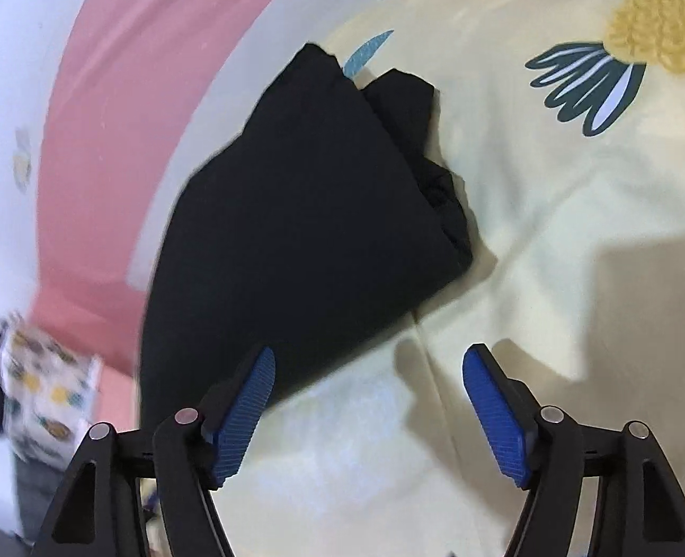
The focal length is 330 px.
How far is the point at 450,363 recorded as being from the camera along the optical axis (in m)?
0.135

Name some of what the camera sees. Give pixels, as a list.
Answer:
- pineapple-patterned cloth (46,403)
- black garment (305,218)

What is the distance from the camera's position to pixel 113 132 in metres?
0.657

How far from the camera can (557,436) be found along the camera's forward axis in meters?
0.059

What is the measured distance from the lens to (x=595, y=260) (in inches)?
3.81

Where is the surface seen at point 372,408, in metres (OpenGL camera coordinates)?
(0.015, -0.066, -0.157)

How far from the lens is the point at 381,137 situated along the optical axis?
0.179 meters

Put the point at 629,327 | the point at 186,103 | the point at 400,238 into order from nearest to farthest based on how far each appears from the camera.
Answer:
1. the point at 629,327
2. the point at 400,238
3. the point at 186,103

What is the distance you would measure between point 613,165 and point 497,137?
3.02 inches

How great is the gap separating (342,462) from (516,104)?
0.228 m

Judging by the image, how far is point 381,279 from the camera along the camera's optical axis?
15.0 cm

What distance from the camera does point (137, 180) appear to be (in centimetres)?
78.4

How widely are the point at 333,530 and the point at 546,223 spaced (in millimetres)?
186

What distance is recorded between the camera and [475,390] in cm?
9.7

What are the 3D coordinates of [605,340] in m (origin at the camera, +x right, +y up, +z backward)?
(0.091, -0.023, -0.085)

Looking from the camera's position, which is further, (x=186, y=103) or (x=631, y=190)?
(x=186, y=103)

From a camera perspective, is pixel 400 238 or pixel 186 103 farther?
pixel 186 103

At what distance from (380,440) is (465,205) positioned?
0.129 metres
